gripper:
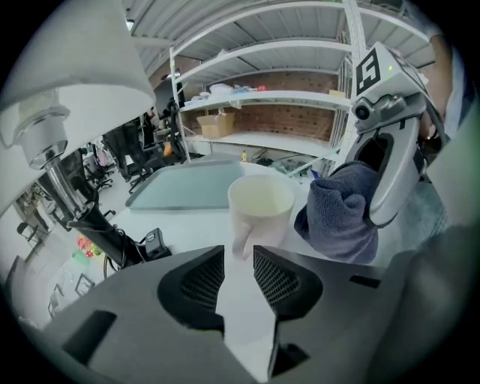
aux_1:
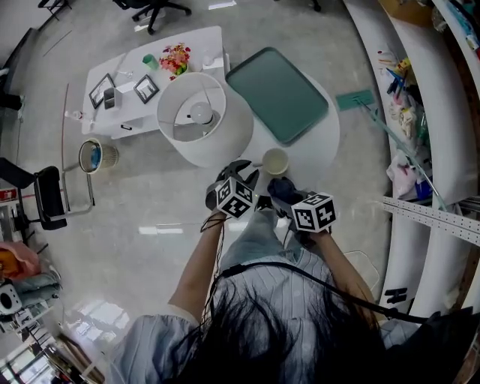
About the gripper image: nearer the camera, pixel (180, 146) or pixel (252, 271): Pixel (252, 271).
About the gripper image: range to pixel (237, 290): 11.8 cm.
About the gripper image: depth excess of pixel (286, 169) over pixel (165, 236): 107.7 cm.
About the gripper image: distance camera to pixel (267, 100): 114.1 cm.
